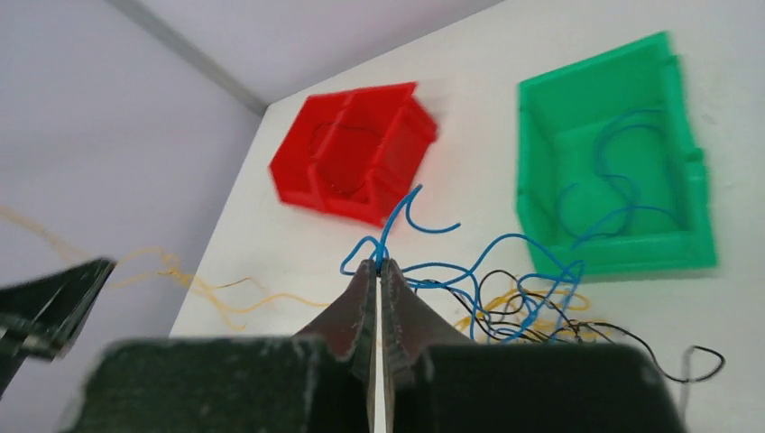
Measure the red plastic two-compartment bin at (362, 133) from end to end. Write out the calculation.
Real size ≈ 18.9 cm
Opposite edges: (321, 211), (387, 86)
Apparent size = √((387 - 321)² + (211 - 86)²) = 141 px
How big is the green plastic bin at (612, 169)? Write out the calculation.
Real size ≈ 18.2 cm
Opposite edges: (597, 55), (620, 273)
Apparent size = √((620 - 597)² + (273 - 55)²) = 219 px
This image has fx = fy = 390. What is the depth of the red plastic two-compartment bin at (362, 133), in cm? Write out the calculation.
Distance from the camera = focal length × real size / apparent size = 390 × 18.9 / 141 = 52.3 cm
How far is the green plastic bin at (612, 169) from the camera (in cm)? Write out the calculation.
Distance from the camera = focal length × real size / apparent size = 390 × 18.2 / 219 = 32.4 cm
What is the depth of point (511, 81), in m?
0.49
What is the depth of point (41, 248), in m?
0.64
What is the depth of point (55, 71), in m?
0.68
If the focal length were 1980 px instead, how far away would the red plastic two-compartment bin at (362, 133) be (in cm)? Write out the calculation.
Distance from the camera = focal length × real size / apparent size = 1980 × 18.9 / 141 = 265.4 cm
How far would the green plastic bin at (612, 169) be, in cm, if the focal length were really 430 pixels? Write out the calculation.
Distance from the camera = focal length × real size / apparent size = 430 × 18.2 / 219 = 35.7 cm
